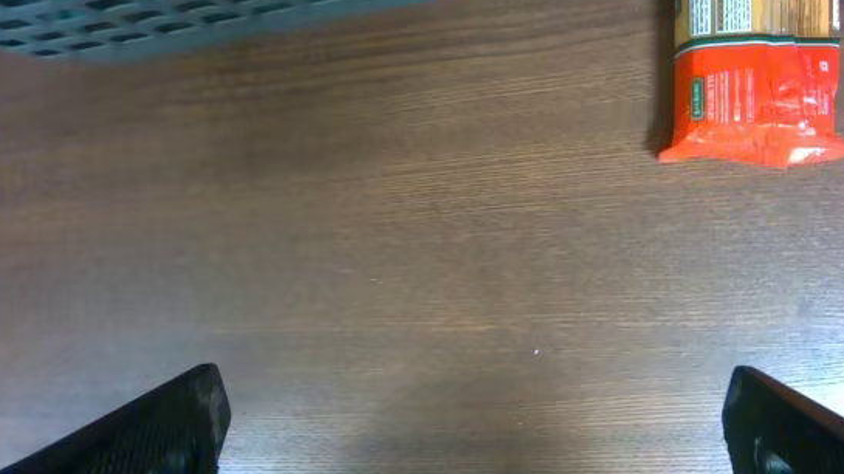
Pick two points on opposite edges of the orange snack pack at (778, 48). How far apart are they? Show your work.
Real size ≈ 8.5 cm
Opposite edges: (677, 48), (838, 48)
Size in the image = 838 − 677 = 161 px
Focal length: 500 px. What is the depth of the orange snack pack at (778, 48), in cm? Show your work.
Depth = focal length × real size / size in the image = 500 × 8.5 / 161 = 26.4 cm
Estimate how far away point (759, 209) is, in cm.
30.0
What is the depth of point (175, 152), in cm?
38.8
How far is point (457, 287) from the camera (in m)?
0.336
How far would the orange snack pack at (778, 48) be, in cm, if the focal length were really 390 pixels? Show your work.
Depth = focal length × real size / size in the image = 390 × 8.5 / 161 = 20.6 cm
